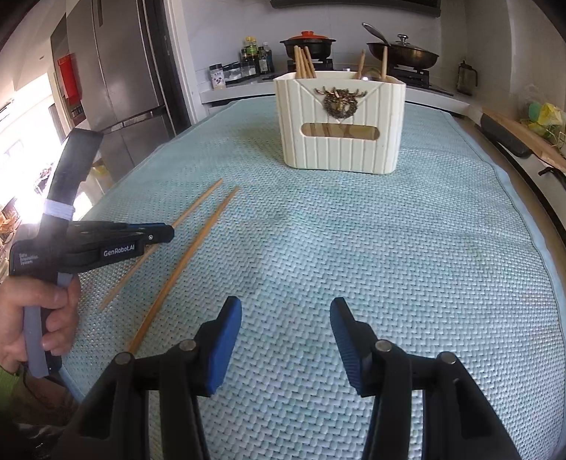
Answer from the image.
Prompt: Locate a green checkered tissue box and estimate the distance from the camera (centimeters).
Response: I can't tell, because I don't see any green checkered tissue box.

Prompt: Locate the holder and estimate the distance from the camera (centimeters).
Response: (340, 133), 25.5 cm

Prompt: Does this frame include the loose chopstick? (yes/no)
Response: yes

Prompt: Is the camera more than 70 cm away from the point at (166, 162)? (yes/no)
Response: no

